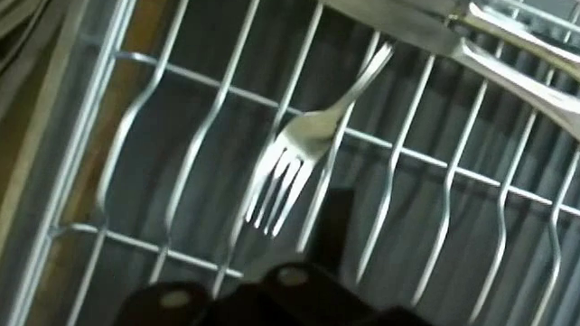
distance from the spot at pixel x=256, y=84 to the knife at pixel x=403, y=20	8.3 centimeters
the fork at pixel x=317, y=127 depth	33.6 centimeters
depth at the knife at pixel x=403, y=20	32.3 centimeters
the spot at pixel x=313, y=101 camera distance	34.6 centimeters
